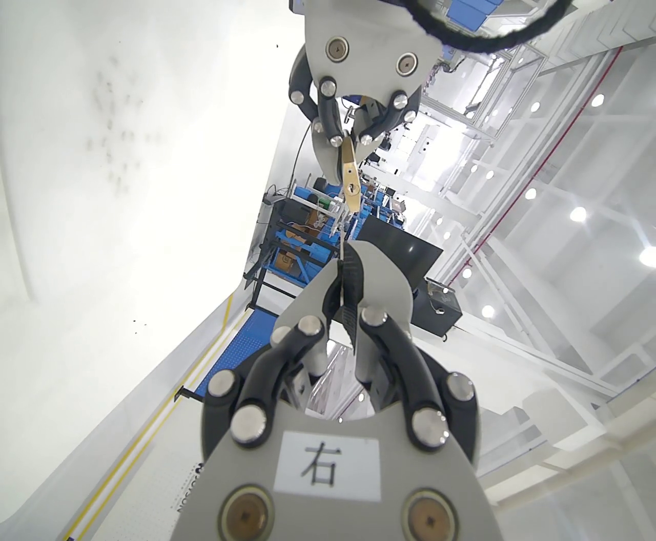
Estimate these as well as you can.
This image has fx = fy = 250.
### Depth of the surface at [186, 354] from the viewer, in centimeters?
~240.7 cm

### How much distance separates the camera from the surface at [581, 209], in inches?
~161.5 in

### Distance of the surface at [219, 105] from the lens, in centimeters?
~29.7 cm

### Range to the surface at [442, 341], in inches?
~134.2 in

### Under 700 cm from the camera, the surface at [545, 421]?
yep

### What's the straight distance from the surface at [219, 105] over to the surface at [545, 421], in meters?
~4.460 m

